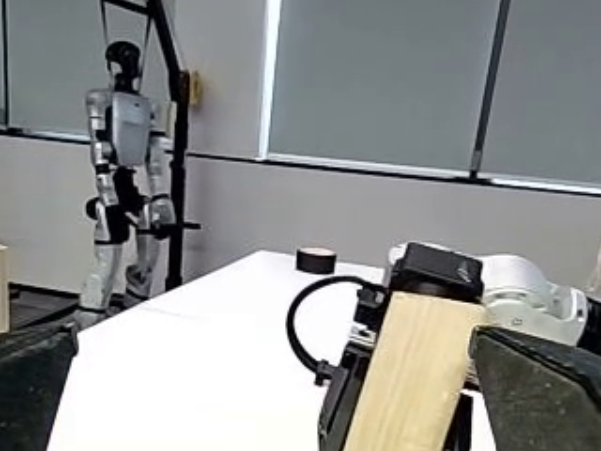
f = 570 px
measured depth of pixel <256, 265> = 44.0 in
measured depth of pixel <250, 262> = 45.3 in
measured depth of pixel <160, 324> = 29.3 in
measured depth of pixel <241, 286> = 38.0 in
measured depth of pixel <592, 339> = 13.9 in
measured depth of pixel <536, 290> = 14.0 in
